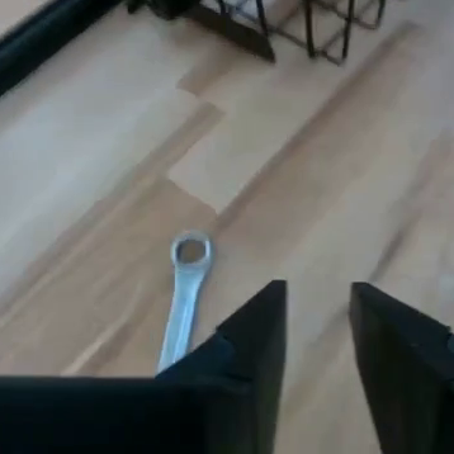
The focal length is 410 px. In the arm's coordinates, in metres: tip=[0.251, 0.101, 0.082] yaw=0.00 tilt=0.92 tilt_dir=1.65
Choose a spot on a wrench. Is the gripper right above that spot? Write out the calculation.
Wrench: pixel (184, 292)
Going straight down, the gripper lands at: (322, 371)
Error right in the picture ≈ -0.064 m
Error up in the picture ≈ 0.038 m
Picture right, in the arm's axes = (cos(yaw), sin(yaw)) = (cos(0.00), sin(0.00)) = (1.000, 0.000)
Picture up, in the arm's axes = (-sin(yaw), cos(yaw)) = (0.000, 1.000)
Move = error right · picture right + error up · picture up = -0.064 · (1.000, 0.000) + 0.038 · (0.000, 1.000) = (-0.064, 0.038) m
New position = tip + move = (0.251, 0.101) + (-0.064, 0.038) = (0.187, 0.139) m
Length of the move = √((-0.064)² + 0.038²) = 0.074 m
Lined up (within 0.02 m)? 0.074 ≥ 0.02, so no
